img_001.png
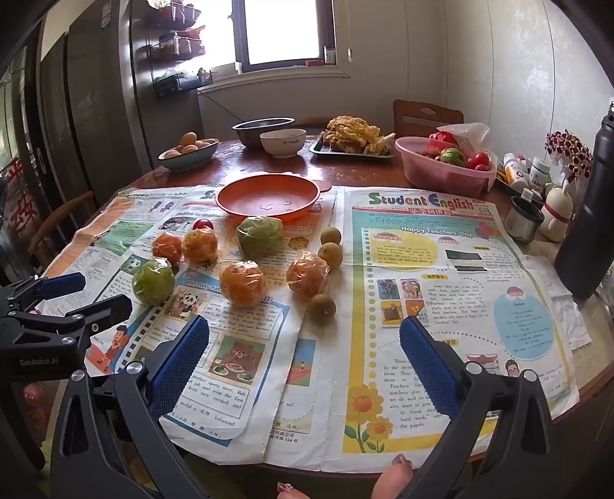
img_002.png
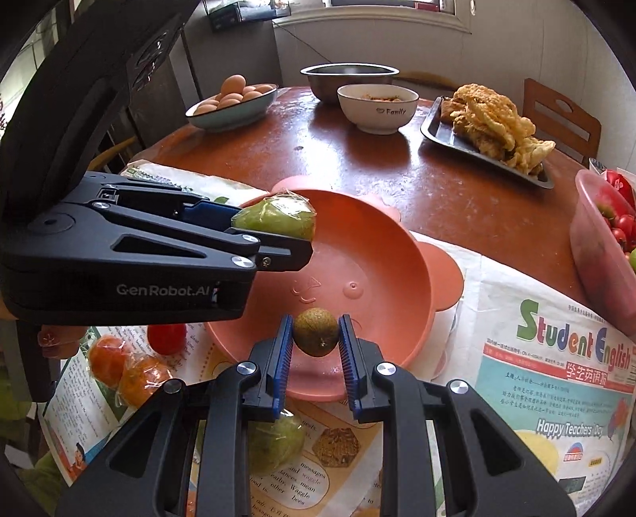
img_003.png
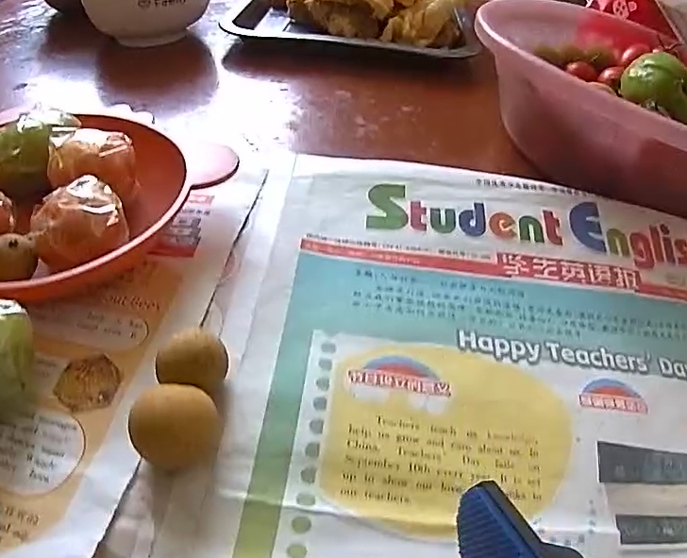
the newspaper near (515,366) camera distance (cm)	20.7
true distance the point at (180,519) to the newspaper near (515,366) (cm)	12.9
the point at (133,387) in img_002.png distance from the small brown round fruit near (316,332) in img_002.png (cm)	11.0
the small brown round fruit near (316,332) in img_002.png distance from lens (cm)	11.0
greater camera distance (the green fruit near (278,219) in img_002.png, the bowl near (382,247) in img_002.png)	bowl
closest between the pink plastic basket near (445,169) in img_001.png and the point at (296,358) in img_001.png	point at (296,358) in img_001.png
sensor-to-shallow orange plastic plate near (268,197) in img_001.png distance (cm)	36.1
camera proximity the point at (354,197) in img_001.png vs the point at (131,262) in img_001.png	point at (131,262) in img_001.png
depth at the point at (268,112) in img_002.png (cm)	40.7
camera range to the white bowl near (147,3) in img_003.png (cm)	38.6
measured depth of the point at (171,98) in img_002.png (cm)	60.0
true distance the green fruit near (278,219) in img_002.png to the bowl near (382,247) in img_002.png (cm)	7.2
